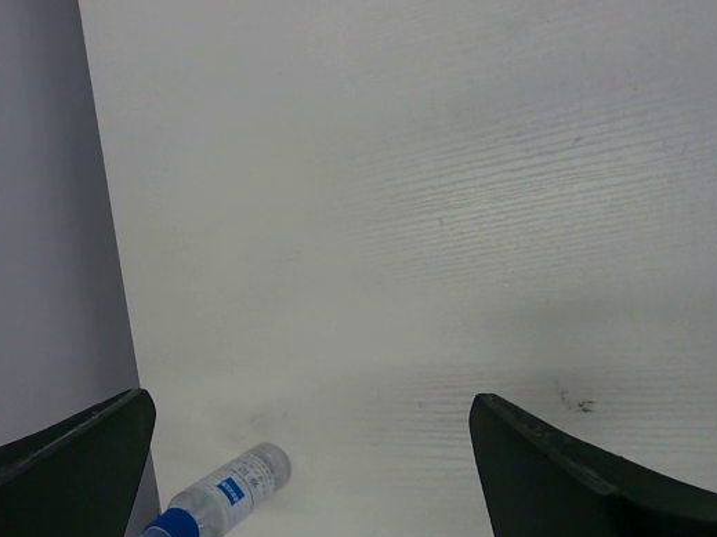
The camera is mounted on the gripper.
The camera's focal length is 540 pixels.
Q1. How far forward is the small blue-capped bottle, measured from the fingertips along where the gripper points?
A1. 0.022 metres

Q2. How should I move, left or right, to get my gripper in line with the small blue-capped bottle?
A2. Left

